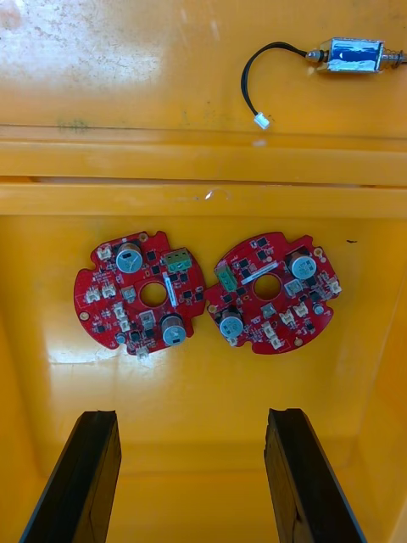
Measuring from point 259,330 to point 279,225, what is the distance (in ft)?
0.255

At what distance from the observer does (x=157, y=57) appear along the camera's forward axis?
0.614ft

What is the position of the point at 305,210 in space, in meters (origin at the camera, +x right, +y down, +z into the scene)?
(0.052, -0.025, 0.158)

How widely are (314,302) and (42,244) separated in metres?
0.193

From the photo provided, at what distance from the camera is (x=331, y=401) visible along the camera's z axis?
298 mm

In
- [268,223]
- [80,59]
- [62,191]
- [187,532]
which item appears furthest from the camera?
[187,532]

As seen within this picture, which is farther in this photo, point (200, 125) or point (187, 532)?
point (187, 532)

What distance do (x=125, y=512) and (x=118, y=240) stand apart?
24.9 centimetres

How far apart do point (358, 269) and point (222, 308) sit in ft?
0.344

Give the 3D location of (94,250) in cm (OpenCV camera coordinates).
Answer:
(-6.6, -0.8, 21.7)

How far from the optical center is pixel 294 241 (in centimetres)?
23.0

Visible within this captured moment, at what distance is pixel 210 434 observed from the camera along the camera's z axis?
0.305m

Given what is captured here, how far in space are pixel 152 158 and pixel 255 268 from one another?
118mm

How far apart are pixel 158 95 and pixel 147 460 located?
0.311 meters

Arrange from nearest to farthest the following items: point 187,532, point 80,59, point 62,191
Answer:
point 62,191, point 80,59, point 187,532

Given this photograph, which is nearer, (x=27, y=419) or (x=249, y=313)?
(x=249, y=313)

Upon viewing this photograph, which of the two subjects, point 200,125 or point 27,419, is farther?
point 27,419

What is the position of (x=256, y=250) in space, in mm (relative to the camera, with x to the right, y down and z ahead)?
(42, -9, 231)

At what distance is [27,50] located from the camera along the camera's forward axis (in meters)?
0.183

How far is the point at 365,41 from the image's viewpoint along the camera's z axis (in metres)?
0.175

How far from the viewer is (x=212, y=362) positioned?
272 millimetres

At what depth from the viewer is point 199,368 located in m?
0.273

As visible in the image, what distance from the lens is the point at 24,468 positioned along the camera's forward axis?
0.935 feet
